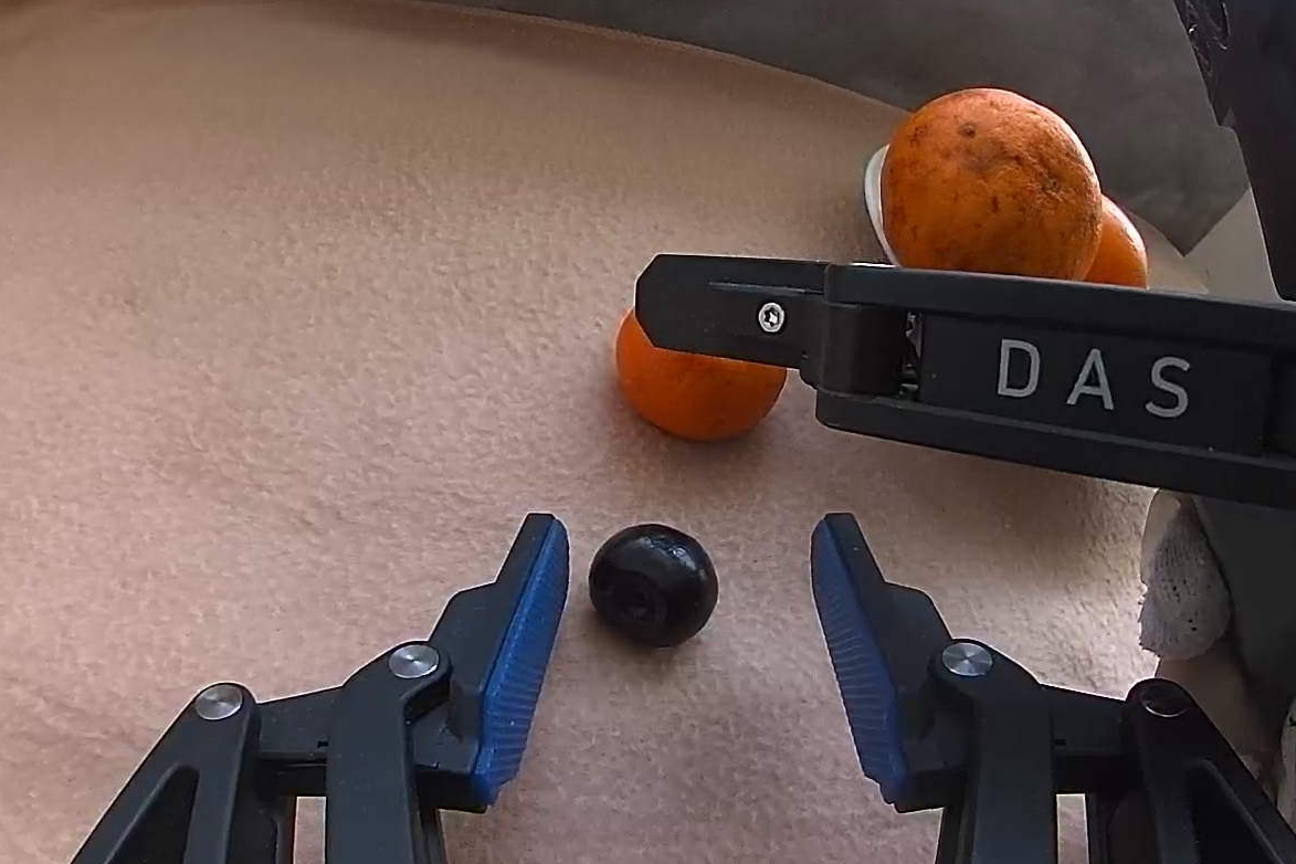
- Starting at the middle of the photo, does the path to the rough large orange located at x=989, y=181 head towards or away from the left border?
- Away from
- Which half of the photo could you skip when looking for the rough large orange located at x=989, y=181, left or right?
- Left
